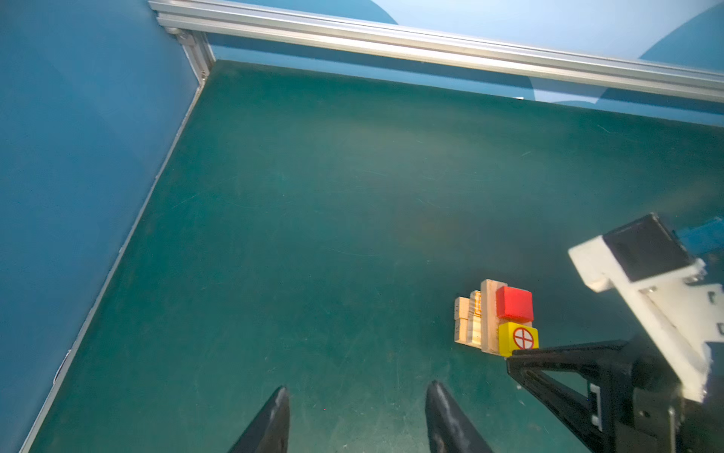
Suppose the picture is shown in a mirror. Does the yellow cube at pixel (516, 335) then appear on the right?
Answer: no
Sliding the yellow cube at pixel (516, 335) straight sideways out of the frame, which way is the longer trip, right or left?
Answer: left
